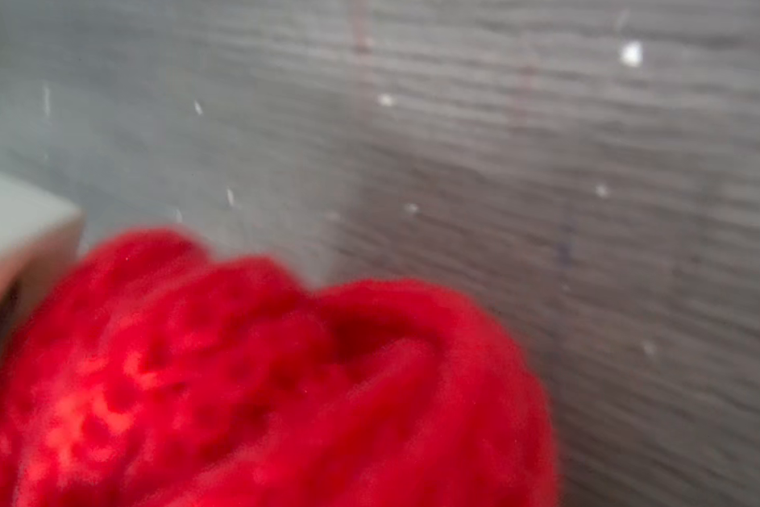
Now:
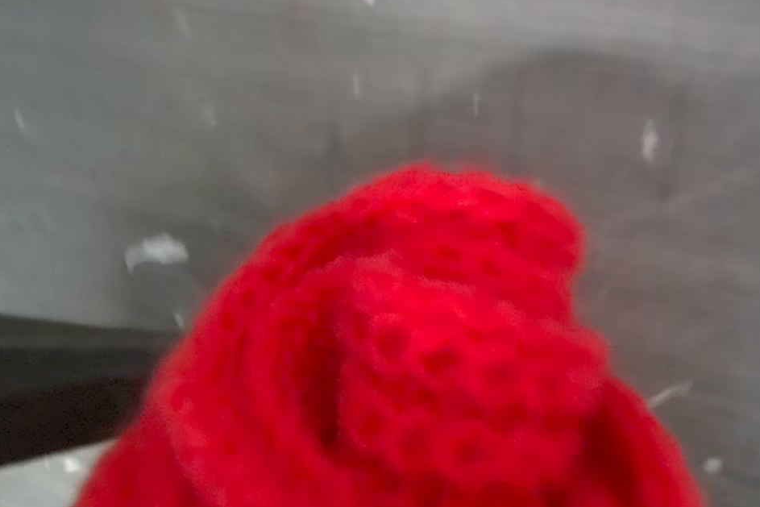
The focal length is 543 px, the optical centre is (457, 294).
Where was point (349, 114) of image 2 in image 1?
[582, 225]
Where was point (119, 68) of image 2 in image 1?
[319, 144]
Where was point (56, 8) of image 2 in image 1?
[262, 76]
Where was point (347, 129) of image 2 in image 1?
[577, 243]
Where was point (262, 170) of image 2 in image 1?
[464, 274]
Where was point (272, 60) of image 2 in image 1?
[488, 149]
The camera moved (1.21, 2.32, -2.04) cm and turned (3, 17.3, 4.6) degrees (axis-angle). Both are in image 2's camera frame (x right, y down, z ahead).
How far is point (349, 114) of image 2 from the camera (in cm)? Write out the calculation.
Match in image 1: (582, 225)
Lens distortion: small, but non-square pixels can throw off triangulation
Depth by eye ≈ 9.0 cm
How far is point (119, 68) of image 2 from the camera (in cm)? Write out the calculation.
Match in image 1: (319, 144)
Lens distortion: small, but non-square pixels can throw off triangulation
Depth by eye ≈ 10.0 cm
